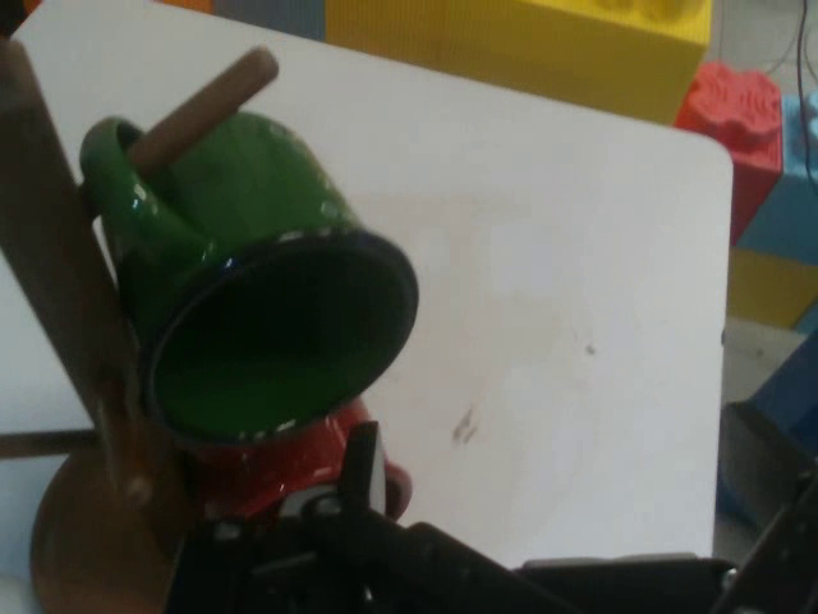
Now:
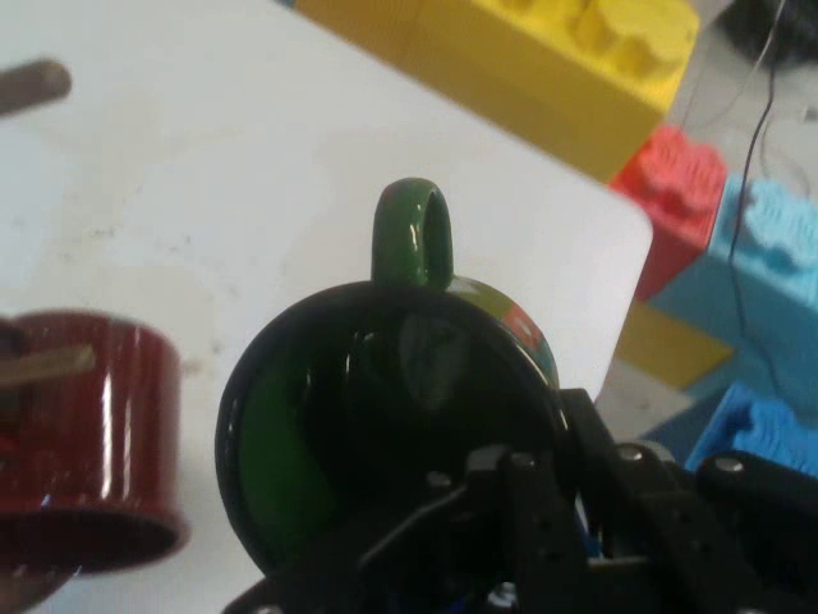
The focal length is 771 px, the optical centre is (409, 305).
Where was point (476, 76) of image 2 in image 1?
[509, 64]
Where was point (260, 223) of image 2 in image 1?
hidden
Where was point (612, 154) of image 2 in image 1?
[663, 102]
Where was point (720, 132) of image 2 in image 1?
[758, 64]
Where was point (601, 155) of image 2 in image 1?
[651, 107]
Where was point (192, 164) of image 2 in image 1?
hidden
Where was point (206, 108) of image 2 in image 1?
hidden
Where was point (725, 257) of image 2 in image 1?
[803, 176]
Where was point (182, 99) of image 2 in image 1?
hidden
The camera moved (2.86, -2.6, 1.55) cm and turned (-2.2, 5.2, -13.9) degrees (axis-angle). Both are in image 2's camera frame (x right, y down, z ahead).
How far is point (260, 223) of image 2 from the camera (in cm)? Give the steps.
Same point in image 1: hidden, so can't triangulate
Depth ≈ 51.6 cm
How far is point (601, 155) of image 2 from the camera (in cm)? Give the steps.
Same point in image 1: (651, 107)
Lens distortion: small
With the camera's turn undone = (651, 107) rotated by (2.2, -5.2, 13.9) degrees = (621, 136)
Parallax in x = 621 - 601 = 20 px
Pixels from centre = 621 - 409 = 212 px
Depth = (focal length · move right - pixels from centre · move ahead) / parallax = (771 · 2.86 - 212 · 1.55) / 20 = (2205.06 - 328.6) / 20 = 1876.46 / 20 = 93.8 cm
